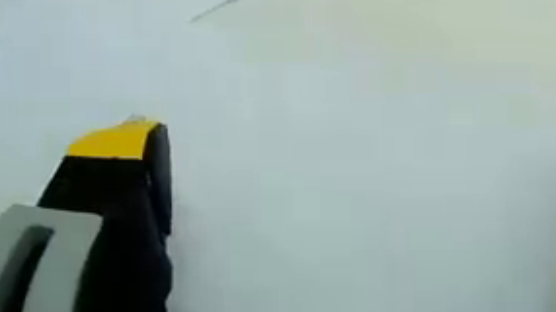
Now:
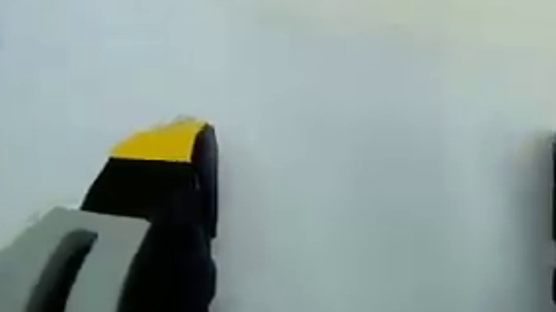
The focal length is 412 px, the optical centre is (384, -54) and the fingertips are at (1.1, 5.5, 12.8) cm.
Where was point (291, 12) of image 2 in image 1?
[286, 42]
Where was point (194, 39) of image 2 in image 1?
[193, 66]
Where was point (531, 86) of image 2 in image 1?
[519, 109]
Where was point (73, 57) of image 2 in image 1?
[76, 82]
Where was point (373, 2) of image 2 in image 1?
[363, 33]
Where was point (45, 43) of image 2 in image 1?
[49, 68]
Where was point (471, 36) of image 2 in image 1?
[458, 63]
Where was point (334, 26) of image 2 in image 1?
[327, 55]
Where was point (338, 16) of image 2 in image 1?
[331, 46]
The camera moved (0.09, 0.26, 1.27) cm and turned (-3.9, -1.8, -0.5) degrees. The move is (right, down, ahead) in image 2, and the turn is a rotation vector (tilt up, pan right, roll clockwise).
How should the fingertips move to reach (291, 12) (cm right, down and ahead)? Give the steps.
Match in image 1: (286, 42)
Lens distortion: small
Corrected for the turn = (286, 42) rotated by (3.9, 1.8, 0.5) degrees = (300, 12)
Disparity in x = 300 - 291 = 9 px, too small to triangulate
Depth by eye ≈ 19.6 cm
Right of the camera ≈ -4.6 cm
Down from the camera ≈ 3.2 cm
From the fingertips = (right, down, depth) - fingertips = (-4.6, 3.2, 19.6) - (1.1, 5.5, 12.8) = (-5.7, -2.3, 6.8) cm
Between the fingers? no
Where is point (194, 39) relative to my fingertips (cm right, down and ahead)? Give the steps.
Match in image 1: (193, 66)
Lens distortion: too large to triangulate
Depth by eye ≈ 17.0 cm
Right of the camera ≈ -8.7 cm
Down from the camera ≈ 4.3 cm
From the fingertips = (right, down, depth) - fingertips = (-8.7, 4.3, 17.0) - (1.1, 5.5, 12.8) = (-9.8, -1.2, 4.2) cm
Between the fingers? no
